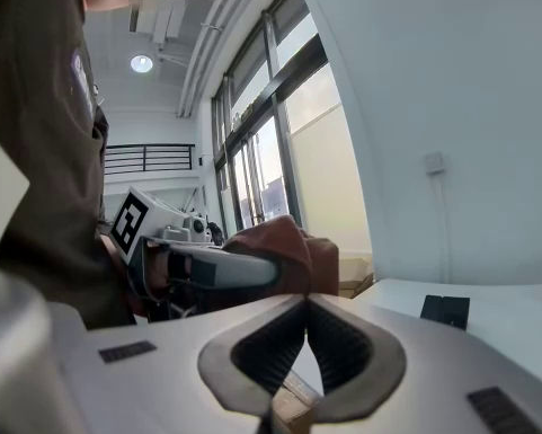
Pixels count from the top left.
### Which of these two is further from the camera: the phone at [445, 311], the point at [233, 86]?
My answer is the point at [233, 86].

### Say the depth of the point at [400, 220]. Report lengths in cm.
Looks like 64.9cm.

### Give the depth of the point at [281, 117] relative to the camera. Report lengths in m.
1.691m or so.

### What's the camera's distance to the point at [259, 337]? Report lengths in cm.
Roughly 6.9cm from the viewpoint.

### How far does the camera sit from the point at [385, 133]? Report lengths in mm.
Roughly 639mm.

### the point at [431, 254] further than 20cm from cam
yes

